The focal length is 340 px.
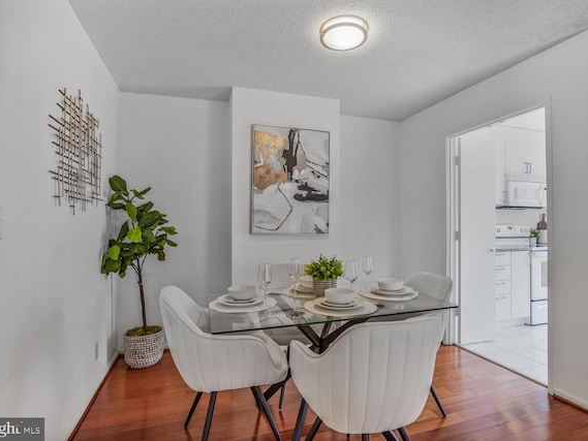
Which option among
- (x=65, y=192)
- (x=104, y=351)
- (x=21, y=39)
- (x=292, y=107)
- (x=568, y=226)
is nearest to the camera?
(x=21, y=39)

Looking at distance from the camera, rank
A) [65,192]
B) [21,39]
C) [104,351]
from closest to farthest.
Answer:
[21,39], [65,192], [104,351]

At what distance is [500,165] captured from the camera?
13.6 feet

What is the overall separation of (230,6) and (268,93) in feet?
4.06

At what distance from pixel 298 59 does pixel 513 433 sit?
2859 mm

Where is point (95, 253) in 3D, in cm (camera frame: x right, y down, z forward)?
(-146, 24, 252)

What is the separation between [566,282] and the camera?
7.49 feet

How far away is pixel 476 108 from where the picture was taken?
300cm

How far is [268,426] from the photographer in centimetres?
204

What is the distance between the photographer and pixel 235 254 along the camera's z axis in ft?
10.2

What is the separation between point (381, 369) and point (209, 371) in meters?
0.89

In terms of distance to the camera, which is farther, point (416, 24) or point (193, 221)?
point (193, 221)

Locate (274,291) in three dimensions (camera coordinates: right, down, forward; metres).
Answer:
(-0.13, 0.49, 2.30)

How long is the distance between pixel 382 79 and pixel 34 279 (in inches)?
111

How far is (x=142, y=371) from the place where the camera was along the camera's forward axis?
2.84m

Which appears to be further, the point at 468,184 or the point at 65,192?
the point at 468,184

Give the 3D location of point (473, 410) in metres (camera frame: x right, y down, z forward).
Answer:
(1.19, 1.25, 2.19)

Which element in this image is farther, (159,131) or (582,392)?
(159,131)

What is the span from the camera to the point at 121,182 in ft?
9.53

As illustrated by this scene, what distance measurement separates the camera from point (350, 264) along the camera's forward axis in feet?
7.09

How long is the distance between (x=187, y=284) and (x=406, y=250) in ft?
8.21

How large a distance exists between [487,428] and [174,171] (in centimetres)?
322

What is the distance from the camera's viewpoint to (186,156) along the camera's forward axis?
3393mm
